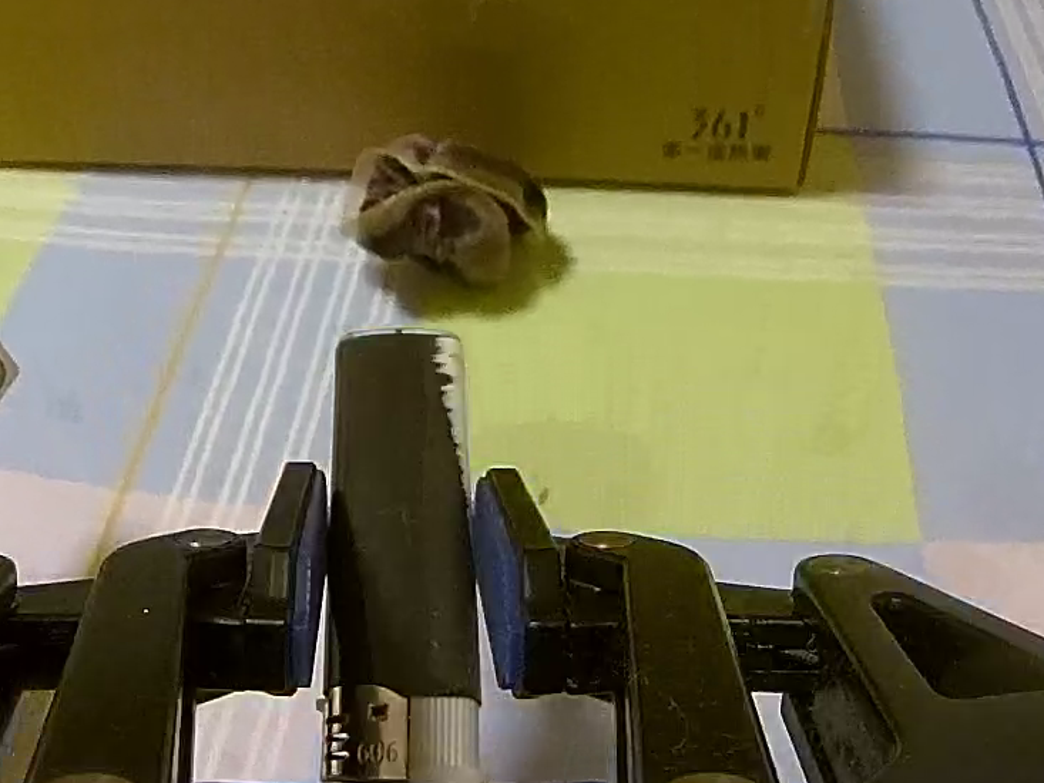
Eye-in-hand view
Operator: A robot reported the brown hair scrunchie as the less distant object compared with the black lighter. Was that report accurate?
Robot: no
Operator: Using the usual image convention with the origin at the top-left corner, which has a greater row index: the black lighter or the brown hair scrunchie?
Robot: the black lighter
